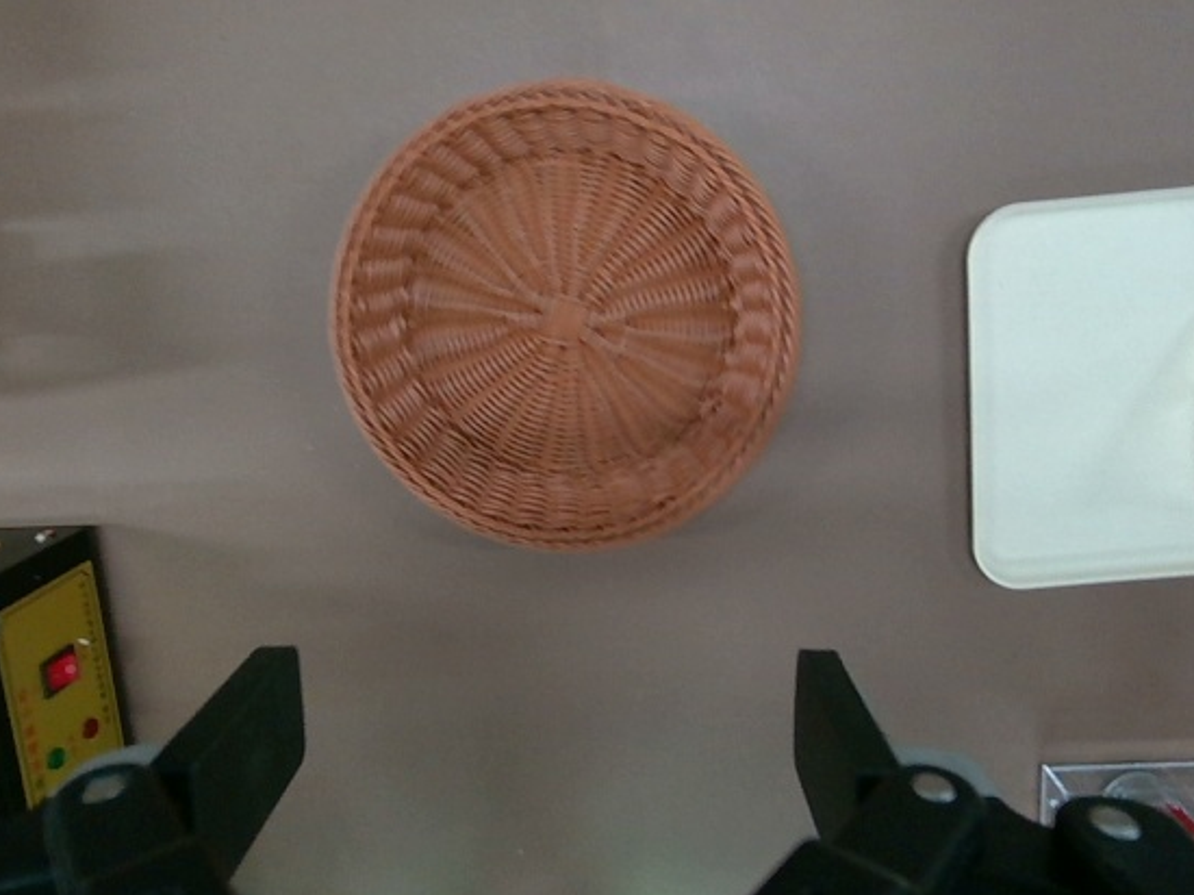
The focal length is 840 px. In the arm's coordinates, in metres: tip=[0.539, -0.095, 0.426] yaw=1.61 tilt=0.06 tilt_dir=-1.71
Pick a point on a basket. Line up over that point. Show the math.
Basket: at (565, 298)
Where the gripper would land: (630, 372)
Error right in the picture ≈ -0.044 m
Error up in the picture ≈ 0.051 m
Picture right, in the arm's axes = (cos(yaw), sin(yaw)) = (cos(1.61), sin(1.61)) = (-0.039, 0.999)
Picture up, in the arm's axes = (-sin(yaw), cos(yaw)) = (-0.999, -0.039)
Move = error right × picture right + error up × picture up = -0.044 × (-0.039, 0.999) + 0.051 × (-0.999, -0.039) = (-0.049, -0.046) m
Target = tip + move = (0.539, -0.095) + (-0.049, -0.046) = (0.490, -0.141) m
Length of the move = √((-0.049)² + (-0.046)²) = 0.067 m
Lined up before the move (within 0.02 m)? 0.067 ≥ 0.02, so no
